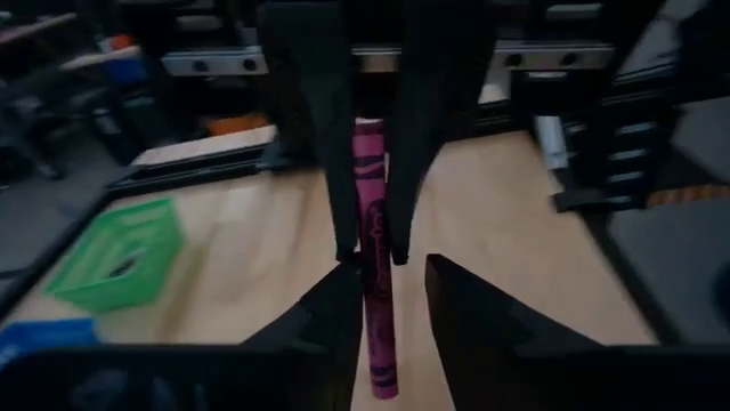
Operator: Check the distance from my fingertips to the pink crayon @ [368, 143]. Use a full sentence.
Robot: Distance from the claw tips to the pink crayon @ [368, 143] is estimated at 0.041 m.
